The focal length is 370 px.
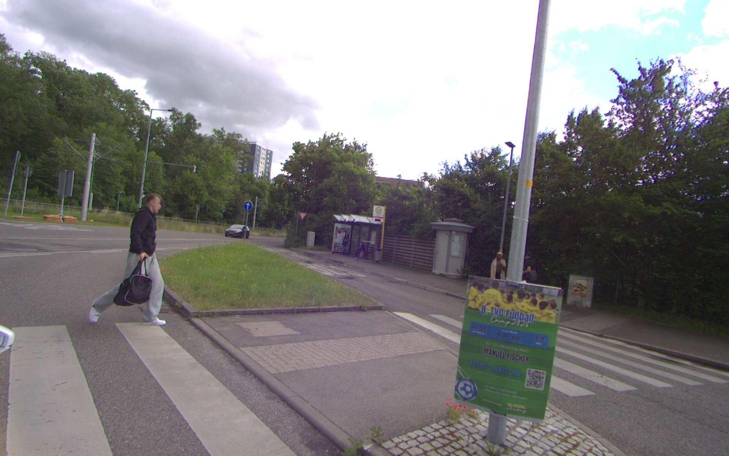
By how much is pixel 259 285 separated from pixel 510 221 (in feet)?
47.1

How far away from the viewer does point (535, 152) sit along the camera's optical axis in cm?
288

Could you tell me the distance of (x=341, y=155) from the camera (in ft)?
108

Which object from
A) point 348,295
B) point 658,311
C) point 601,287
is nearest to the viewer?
point 348,295

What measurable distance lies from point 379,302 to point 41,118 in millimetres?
62964

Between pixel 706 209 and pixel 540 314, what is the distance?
46.2ft

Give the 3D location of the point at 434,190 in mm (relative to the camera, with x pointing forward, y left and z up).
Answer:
(22510, -4082, 2766)

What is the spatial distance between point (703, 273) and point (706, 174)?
3293 mm

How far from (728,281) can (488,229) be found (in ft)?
30.3

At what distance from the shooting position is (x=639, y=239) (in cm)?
1200

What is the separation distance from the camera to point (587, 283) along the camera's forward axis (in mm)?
13903

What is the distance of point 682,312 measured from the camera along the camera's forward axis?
46.6 ft

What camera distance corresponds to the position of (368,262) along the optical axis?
22.8 meters

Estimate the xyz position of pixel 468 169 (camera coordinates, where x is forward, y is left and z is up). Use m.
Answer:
(21.32, -5.81, 3.78)

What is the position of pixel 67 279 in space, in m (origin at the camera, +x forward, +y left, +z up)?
(7.31, 5.83, -0.78)

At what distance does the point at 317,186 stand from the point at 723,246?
3339cm

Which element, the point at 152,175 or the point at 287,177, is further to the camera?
the point at 152,175

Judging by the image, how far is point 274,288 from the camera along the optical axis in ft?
26.5

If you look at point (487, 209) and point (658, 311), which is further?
point (487, 209)

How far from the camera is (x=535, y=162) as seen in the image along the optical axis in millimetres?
2850

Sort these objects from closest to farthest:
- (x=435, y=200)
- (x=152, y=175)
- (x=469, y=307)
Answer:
(x=469, y=307) → (x=435, y=200) → (x=152, y=175)

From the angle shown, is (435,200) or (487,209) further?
(435,200)

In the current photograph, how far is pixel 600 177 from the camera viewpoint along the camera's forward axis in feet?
41.8
